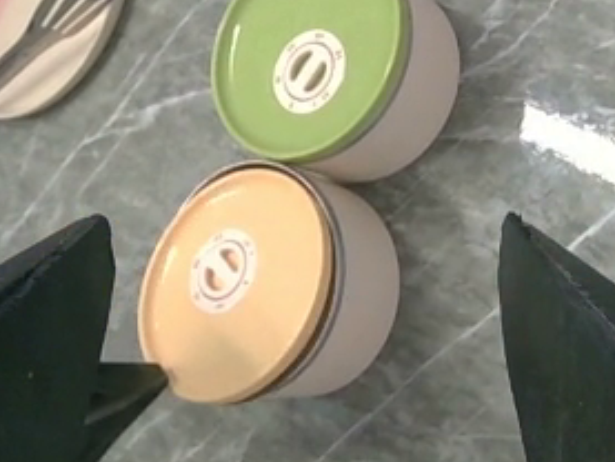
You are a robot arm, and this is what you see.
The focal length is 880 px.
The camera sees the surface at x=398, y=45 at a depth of 391 mm.
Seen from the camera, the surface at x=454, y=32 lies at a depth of 449 mm.
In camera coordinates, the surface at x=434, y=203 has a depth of 450 mm.
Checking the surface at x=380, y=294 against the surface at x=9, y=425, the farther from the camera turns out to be the surface at x=380, y=294.
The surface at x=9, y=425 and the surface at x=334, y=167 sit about 323 mm from each other.
